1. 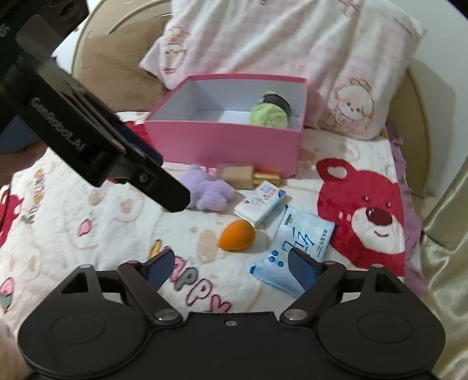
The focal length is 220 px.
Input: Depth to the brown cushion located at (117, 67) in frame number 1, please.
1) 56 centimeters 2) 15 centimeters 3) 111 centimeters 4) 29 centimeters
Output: 1
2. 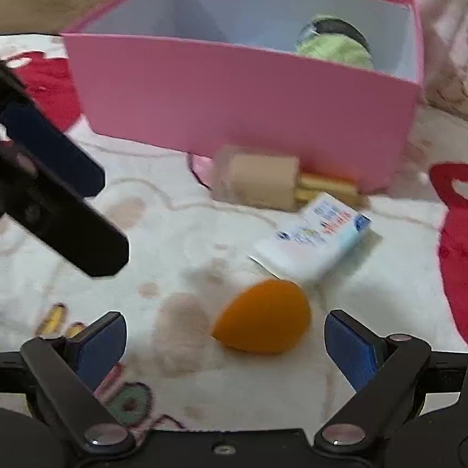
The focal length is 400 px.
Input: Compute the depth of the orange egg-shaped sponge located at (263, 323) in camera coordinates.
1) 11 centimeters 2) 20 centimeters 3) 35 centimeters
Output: 2
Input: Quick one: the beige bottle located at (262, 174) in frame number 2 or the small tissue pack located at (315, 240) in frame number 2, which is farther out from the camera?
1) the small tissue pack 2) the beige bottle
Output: 2
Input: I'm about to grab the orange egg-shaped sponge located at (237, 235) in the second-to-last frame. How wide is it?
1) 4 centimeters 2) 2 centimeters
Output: 1
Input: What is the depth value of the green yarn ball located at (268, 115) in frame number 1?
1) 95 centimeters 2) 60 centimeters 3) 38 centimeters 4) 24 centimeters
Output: 3
